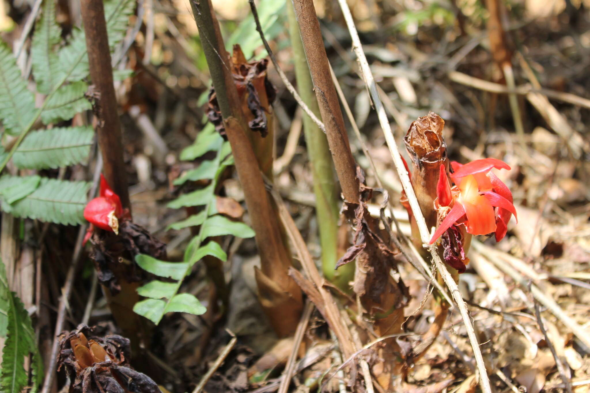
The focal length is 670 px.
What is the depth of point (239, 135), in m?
0.511
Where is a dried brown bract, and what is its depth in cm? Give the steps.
Location: (426, 160)
Edge pixels: (428, 113), (428, 226)
Apparent span = 226 - 113 = 113 px
Physical span ≈ 7.6 cm
Distance = focal length * physical span / apparent span = 670 * 7.6 / 113 = 45.1 cm
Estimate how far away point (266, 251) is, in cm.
54.5
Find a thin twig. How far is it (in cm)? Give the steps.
Location: (551, 349)
Edge pixels: (533, 298), (570, 392)
Apparent span = sqrt((570 - 533)^2 + (392 - 298)^2) = 101 px
Physical span ≈ 7.7 cm
Distance = focal length * physical span / apparent span = 670 * 7.7 / 101 = 51.1 cm
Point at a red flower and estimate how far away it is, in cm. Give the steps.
Location: (475, 199)
Edge pixels: (440, 175), (517, 221)
Apparent span = sqrt((517 - 440)^2 + (221 - 175)^2) = 90 px
Physical span ≈ 6.0 cm
Distance = focal length * physical span / apparent span = 670 * 6.0 / 90 = 44.7 cm
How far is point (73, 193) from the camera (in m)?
0.572
